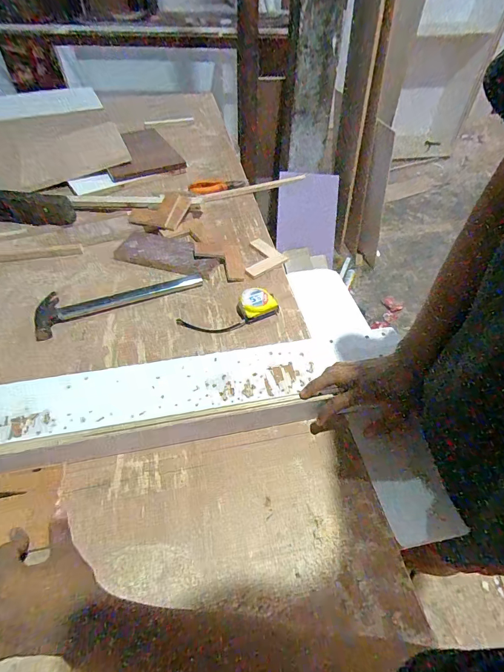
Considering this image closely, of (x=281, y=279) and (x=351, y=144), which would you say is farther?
(x=351, y=144)

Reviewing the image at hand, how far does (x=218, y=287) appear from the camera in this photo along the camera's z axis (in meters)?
0.733

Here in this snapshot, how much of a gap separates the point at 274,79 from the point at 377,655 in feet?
6.324

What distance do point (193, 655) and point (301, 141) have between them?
6.491 ft

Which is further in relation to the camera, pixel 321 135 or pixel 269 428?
pixel 321 135

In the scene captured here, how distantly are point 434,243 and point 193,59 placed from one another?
79.37 inches

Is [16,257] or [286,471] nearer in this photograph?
[286,471]

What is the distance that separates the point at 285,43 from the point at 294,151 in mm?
462

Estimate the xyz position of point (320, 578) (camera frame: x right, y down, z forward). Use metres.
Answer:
(0.079, 0.280, 0.399)

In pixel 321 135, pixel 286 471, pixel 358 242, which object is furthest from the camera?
pixel 358 242

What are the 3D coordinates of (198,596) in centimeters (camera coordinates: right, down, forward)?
(-5.8, 28.8, 38.2)

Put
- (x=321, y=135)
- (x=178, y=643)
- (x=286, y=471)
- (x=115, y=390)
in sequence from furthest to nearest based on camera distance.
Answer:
(x=321, y=135)
(x=115, y=390)
(x=286, y=471)
(x=178, y=643)

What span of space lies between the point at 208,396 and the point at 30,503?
0.263 meters

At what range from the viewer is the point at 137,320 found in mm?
665

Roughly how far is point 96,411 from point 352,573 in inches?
15.73

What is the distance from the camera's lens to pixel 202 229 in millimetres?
861

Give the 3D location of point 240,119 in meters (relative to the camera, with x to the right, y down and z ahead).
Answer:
(-0.055, -1.064, 1.700)

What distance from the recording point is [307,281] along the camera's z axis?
756 millimetres

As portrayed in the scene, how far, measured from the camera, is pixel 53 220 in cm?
86.5

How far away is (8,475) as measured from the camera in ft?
1.501

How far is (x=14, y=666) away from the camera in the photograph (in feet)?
1.143

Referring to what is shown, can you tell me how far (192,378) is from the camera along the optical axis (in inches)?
21.93

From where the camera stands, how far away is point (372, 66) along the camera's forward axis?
157.7 cm
